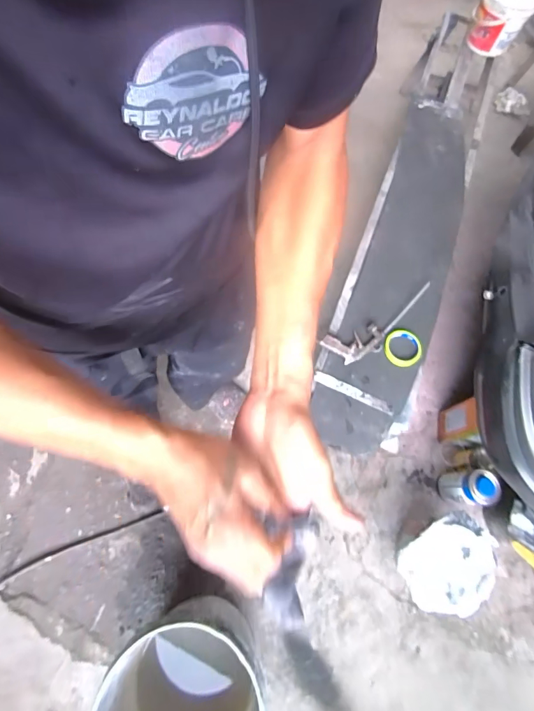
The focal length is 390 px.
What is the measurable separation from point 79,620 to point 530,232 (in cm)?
153.2

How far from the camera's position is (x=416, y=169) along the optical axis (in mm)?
1223

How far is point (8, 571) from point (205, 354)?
933mm

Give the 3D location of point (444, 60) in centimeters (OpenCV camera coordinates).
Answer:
(81.5, -136.5, 159.2)

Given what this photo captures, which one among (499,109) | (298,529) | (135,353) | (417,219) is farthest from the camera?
(499,109)

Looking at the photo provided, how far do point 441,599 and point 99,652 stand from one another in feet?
2.764

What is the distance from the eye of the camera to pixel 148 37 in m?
0.161

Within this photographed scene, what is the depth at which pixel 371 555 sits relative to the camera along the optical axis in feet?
3.813

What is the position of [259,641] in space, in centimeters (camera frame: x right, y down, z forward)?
(-1.4, 70.3, 109.6)

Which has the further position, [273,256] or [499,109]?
[499,109]

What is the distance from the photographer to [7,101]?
0.536 ft

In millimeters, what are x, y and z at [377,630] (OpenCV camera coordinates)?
(291, 691, 1110)

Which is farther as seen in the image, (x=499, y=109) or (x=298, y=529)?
(x=499, y=109)

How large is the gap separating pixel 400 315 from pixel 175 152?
888 mm

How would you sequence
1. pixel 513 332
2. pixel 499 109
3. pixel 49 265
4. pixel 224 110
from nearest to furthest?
pixel 224 110
pixel 49 265
pixel 513 332
pixel 499 109

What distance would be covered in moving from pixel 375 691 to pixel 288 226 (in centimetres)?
120.4

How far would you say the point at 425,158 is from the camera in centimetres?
122.6

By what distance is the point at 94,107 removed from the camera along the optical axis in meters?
0.181

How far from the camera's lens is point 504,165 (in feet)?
5.442

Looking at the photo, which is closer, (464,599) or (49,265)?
(49,265)

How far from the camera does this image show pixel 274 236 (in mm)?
361

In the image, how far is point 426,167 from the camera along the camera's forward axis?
1.214m

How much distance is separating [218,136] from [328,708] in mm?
1300
